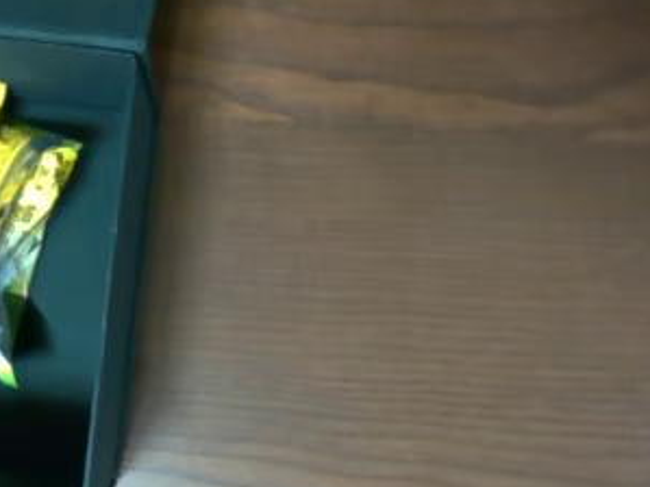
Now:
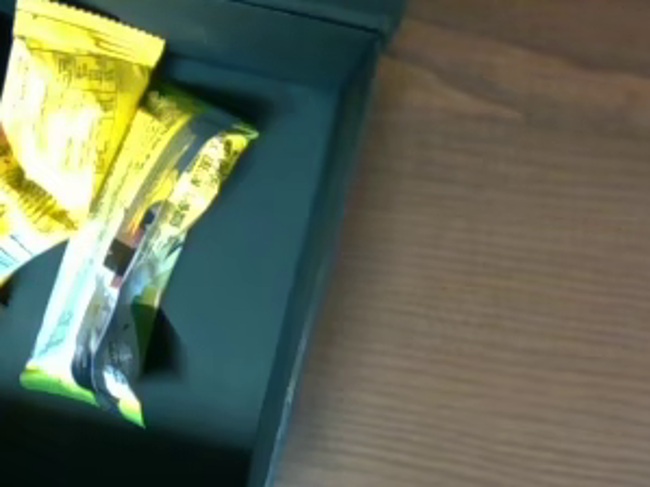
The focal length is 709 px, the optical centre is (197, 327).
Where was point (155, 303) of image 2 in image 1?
[23, 292]
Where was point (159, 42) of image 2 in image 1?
[2, 86]
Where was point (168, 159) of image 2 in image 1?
[13, 170]
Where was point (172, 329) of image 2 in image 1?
[40, 313]
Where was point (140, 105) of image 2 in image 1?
out of view
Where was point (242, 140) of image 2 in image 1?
[70, 151]
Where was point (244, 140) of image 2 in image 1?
[72, 151]
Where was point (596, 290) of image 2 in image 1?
[371, 247]
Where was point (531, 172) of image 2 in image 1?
[306, 161]
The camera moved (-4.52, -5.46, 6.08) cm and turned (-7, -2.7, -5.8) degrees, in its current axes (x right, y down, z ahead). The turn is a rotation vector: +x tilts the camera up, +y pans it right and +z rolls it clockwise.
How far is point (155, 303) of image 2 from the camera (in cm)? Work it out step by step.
In image 1: (23, 292)
Lens distortion: small
With the camera's turn undone = (23, 292) rotated by (7, 2.7, 5.8) degrees = (65, 189)
Disparity in y = 189 − 303 = -114 px
Pixels from centre = 189 − 327 = -138 px
Depth = (focal length × move down − pixels from centre × move ahead) ÷ disparity = (709 × (-5.46) − (-138) × 6.08) ÷ (-114) = (-3871.14 − (-839.04)) ÷ (-114) = -3032.1 ÷ (-114) = 26.6 cm
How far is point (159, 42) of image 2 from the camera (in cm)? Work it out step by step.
In image 1: (2, 86)
Lens distortion: small
With the camera's turn undone = (2, 86) rotated by (7, 2.7, 5.8) degrees = (59, -30)
Disparity in x = 59 − 159 = -100 px
Pixels from centre = 59 − 197 = -138 px
Depth = (focal length × move right − pixels from centre × move ahead) ÷ disparity = (709 × (-4.52) − (-138) × 6.08) ÷ (-100) = (-3204.68 − (-839.04)) ÷ (-100) = -2365.64 ÷ (-100) = 23.7 cm
